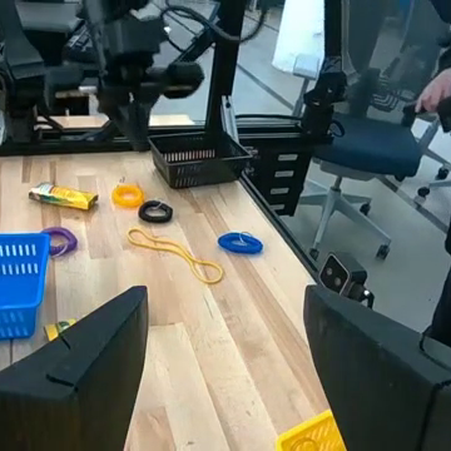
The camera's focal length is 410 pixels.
wrist-cam fingertip alignment to the yellow bin at x=323, y=431 (centimeters; use signs: + is right and up)	[+9.0, -19.5]
depth reading for the yellow bin at x=323, y=431 (centimeters)	30.8
